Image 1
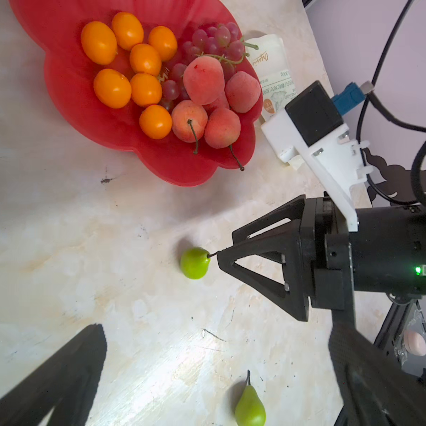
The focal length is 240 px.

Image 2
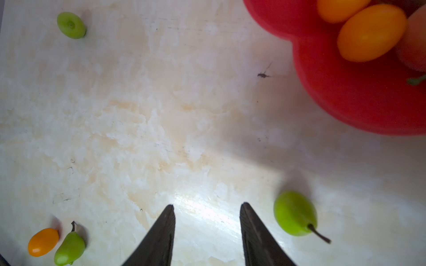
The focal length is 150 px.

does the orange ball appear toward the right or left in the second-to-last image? Left.
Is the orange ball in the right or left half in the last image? Left.
